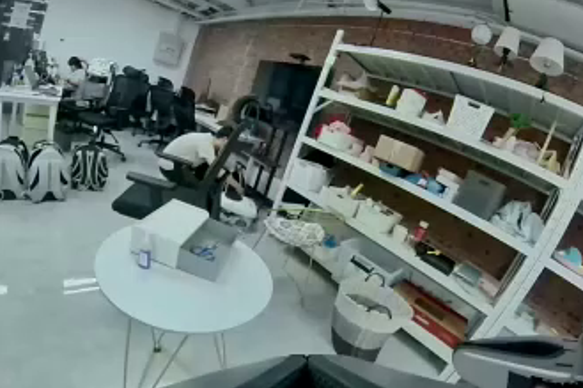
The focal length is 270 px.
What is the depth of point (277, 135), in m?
3.00
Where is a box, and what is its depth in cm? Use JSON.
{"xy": [394, 153], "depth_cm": 169.3}
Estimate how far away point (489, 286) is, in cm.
154.8
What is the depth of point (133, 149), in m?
3.47
